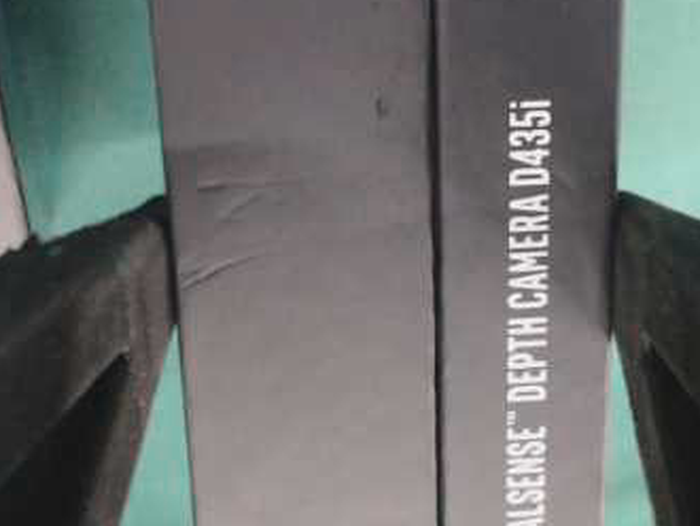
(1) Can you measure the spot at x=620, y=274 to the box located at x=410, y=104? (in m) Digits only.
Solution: 0.03
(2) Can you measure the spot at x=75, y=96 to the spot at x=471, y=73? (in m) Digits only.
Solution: 0.14
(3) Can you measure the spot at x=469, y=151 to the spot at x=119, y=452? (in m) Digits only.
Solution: 0.05
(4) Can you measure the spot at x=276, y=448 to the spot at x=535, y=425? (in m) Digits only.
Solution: 0.03
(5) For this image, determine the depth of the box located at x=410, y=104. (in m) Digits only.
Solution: 0.15
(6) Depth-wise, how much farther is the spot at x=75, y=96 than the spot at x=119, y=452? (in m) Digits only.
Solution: 0.12
